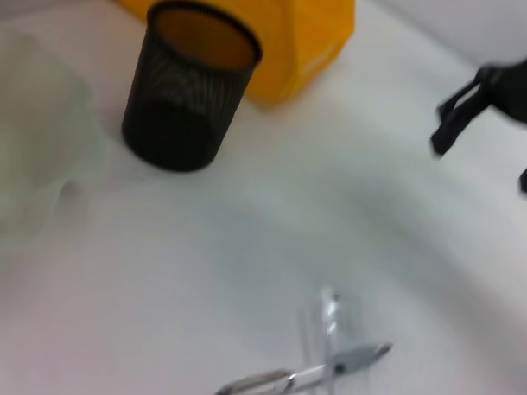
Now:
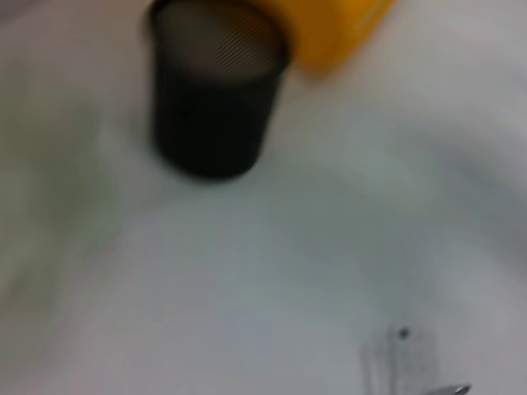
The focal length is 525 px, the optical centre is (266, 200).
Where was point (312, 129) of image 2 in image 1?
[255, 146]
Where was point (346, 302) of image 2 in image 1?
[286, 273]
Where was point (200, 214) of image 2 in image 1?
[162, 196]
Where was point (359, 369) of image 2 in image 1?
[299, 324]
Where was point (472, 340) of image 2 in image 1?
[388, 311]
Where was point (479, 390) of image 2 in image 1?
[397, 349]
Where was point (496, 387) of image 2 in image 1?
[410, 348]
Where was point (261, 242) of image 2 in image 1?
[215, 222]
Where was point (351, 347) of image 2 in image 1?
[292, 307]
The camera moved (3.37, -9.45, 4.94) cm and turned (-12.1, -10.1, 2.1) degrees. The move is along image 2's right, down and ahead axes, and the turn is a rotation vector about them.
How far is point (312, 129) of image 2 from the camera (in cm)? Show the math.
Same point in image 1: (255, 146)
Lens distortion: small
With the camera's turn undone = (255, 146) rotated by (12.1, 10.1, -2.1) degrees = (346, 27)
Disparity in y = 27 - 129 = -102 px
Pixels from centre = 27 - 200 = -173 px
Depth = (focal length · move down - pixels from centre · move ahead) / disparity = (525 · (-9.45) - (-173) · 4.94) / (-102) = (-4961.25 - (-854.62)) / (-102) = -4106.63 / (-102) = 40.3 cm
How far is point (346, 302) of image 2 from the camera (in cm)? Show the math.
Same point in image 1: (286, 273)
Lens distortion: small
With the camera's turn undone = (286, 273) rotated by (12.1, 10.1, -2.1) degrees = (381, 159)
Disparity in y = 159 - 302 = -143 px
Pixels from centre = 159 - 200 = -41 px
Depth = (focal length · move down - pixels from centre · move ahead) / disparity = (525 · (-9.45) - (-41) · 4.94) / (-143) = (-4961.25 - (-202.54)) / (-143) = -4758.71 / (-143) = 33.3 cm
